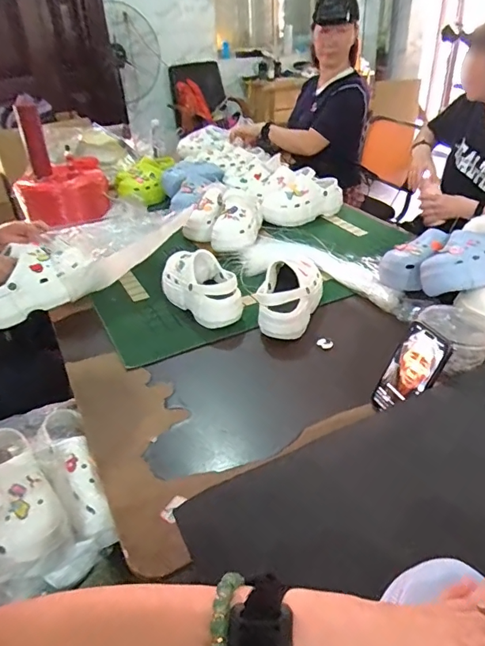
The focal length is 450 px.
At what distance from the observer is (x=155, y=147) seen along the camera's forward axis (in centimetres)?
184.7

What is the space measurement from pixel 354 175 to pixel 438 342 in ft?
4.811

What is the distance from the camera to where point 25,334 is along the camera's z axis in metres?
0.970

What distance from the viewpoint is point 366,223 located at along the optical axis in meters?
1.331

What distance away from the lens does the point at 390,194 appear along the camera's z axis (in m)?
2.004

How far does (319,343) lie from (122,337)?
0.386 m

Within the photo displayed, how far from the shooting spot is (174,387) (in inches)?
31.40

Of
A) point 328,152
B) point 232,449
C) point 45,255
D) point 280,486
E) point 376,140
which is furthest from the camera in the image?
point 376,140

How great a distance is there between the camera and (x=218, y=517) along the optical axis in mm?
487

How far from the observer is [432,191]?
138.8 cm

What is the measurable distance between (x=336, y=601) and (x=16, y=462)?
1.766 ft

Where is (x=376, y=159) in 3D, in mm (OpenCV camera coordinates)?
(660, -807, 2230)

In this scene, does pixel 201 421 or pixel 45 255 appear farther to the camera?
pixel 45 255

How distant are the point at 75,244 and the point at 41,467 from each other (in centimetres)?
48.5

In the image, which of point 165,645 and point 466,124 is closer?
point 165,645

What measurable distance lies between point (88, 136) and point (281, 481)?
1.549m

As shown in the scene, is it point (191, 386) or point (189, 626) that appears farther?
point (191, 386)

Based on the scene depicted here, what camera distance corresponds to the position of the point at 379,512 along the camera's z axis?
48.9 centimetres

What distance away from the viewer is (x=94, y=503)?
655 millimetres

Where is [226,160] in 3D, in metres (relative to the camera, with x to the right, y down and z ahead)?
(-0.064, -0.630, 1.760)

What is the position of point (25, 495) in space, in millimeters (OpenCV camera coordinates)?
(-302, 240, 630)

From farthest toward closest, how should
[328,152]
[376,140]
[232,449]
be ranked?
1. [376,140]
2. [328,152]
3. [232,449]

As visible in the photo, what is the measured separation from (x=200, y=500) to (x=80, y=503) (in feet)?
0.839
